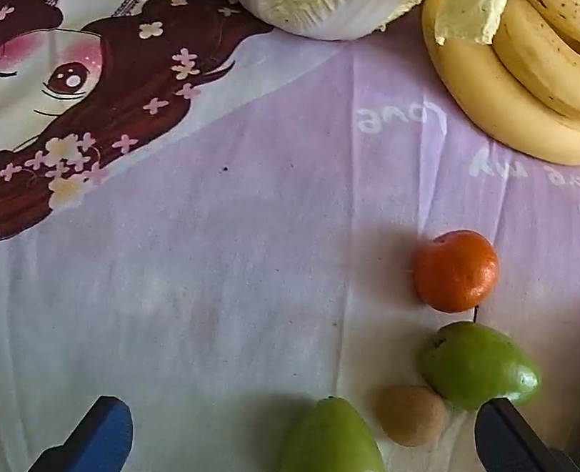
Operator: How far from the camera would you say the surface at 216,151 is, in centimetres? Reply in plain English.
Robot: The range from the camera to the surface at 216,151 is 18.5 centimetres.
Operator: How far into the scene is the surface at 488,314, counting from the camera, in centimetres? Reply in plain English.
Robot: The estimated depth of the surface at 488,314 from the camera is 18.6 centimetres.
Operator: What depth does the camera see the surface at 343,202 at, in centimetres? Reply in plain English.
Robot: Relative to the camera, the surface at 343,202 sits at a depth of 18.8 centimetres.
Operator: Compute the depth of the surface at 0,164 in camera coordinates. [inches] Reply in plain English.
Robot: The z-distance from the camera to the surface at 0,164 is 6.5 inches.
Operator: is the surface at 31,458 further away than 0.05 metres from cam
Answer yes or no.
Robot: yes
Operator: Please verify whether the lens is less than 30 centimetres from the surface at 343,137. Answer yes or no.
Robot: yes
